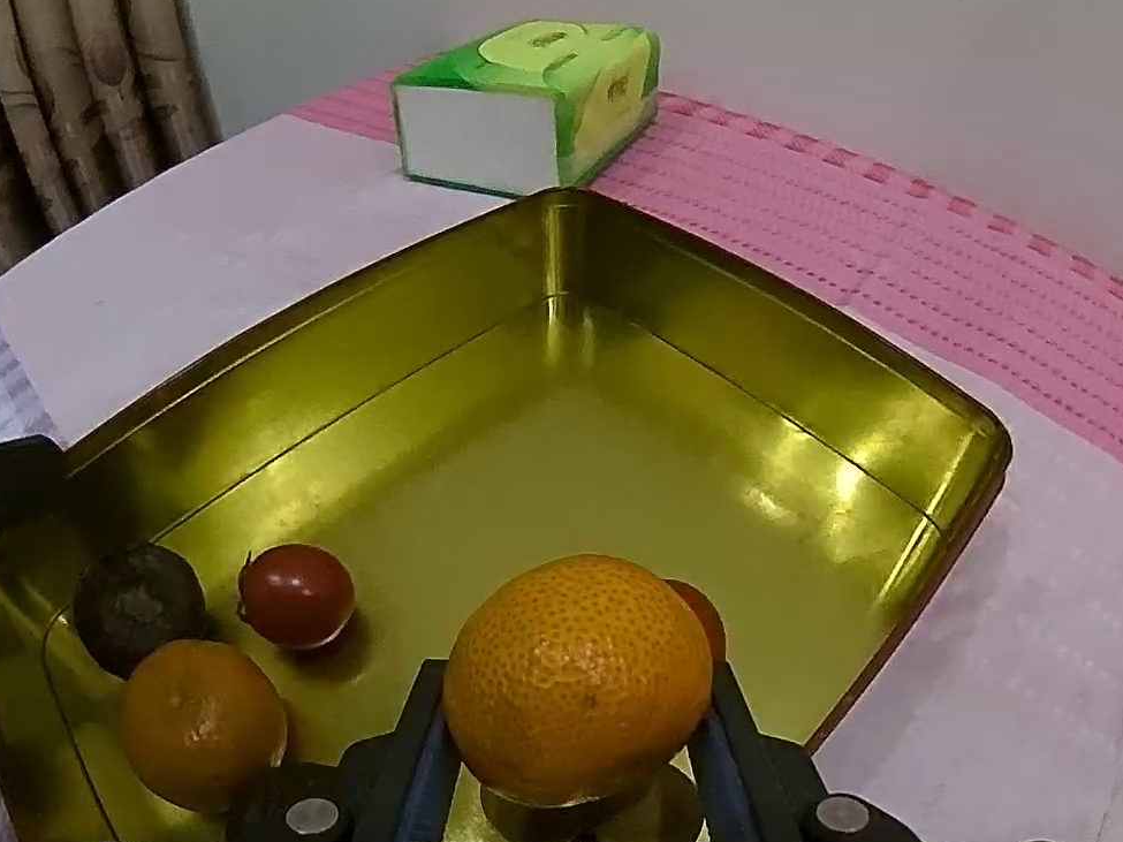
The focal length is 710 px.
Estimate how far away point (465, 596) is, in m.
0.187
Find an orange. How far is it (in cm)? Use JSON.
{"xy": [581, 670], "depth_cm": 9.3}
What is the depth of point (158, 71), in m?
0.731
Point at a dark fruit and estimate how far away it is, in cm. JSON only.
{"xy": [139, 598], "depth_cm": 15.9}
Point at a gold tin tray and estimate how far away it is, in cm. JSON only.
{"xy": [562, 374], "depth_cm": 24.1}
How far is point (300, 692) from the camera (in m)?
0.169
